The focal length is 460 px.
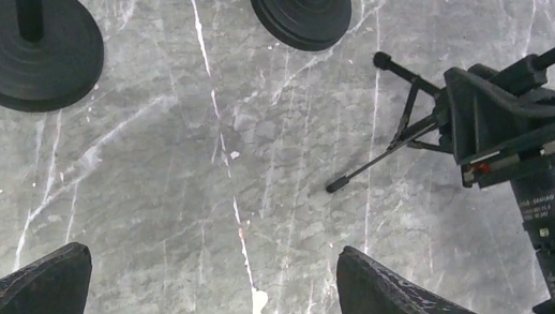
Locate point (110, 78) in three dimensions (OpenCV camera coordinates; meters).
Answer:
(-0.139, -0.065, 0.378)

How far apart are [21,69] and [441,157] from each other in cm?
41.3

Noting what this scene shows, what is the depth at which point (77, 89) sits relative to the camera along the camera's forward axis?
35.0 cm

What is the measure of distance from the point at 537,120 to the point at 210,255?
0.820 ft

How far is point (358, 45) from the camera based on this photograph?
0.515 m

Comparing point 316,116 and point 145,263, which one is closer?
point 145,263

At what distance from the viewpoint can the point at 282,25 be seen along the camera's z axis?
18.08 inches

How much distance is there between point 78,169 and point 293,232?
0.610 ft

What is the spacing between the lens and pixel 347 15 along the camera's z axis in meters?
0.504

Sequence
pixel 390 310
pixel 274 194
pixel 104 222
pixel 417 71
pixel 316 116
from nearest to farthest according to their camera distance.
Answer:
pixel 390 310
pixel 104 222
pixel 274 194
pixel 316 116
pixel 417 71

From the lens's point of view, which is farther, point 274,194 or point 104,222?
point 274,194

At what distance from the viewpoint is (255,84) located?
440mm

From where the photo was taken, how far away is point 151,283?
33.7 centimetres

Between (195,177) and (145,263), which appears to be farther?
(195,177)

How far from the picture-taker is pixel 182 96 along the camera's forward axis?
1.319ft

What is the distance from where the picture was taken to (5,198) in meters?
0.312

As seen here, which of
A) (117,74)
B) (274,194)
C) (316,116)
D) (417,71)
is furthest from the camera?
(417,71)

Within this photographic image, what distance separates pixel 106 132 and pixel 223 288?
15.6 centimetres

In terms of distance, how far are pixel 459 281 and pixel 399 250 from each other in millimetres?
76

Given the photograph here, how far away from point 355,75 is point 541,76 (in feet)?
0.582

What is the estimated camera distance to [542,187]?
33.3cm

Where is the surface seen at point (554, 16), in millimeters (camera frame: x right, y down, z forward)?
(383, -193, 701)

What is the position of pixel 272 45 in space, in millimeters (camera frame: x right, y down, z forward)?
(-6, -108, 464)
